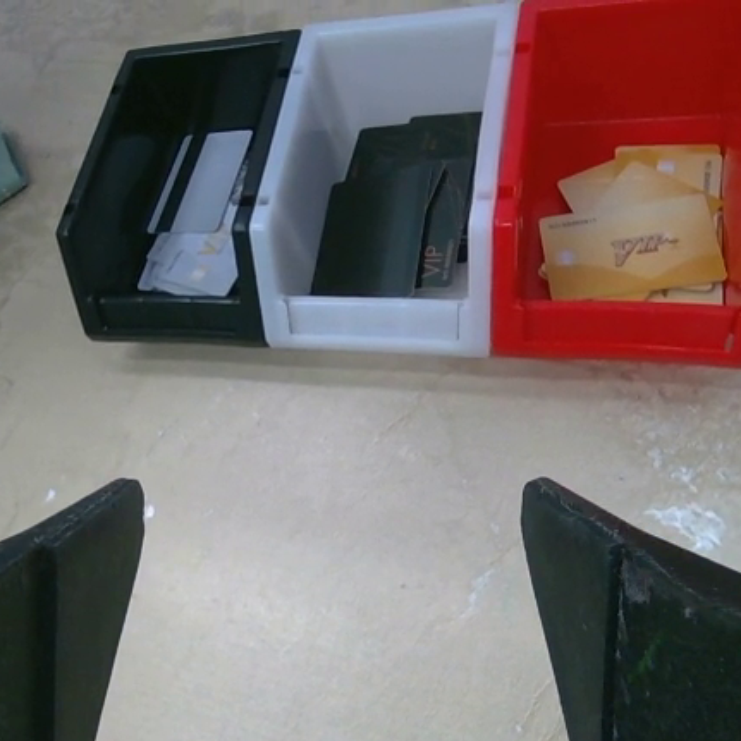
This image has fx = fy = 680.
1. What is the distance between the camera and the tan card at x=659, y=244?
Approximately 0.350 metres.
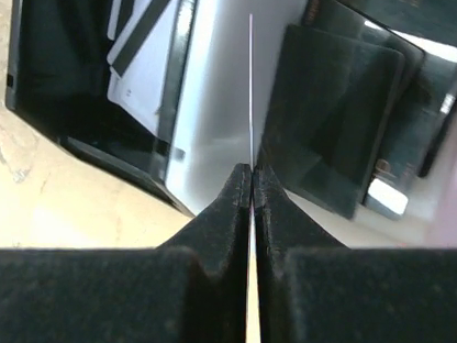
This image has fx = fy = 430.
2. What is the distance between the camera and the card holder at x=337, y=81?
Approximately 0.210 metres.
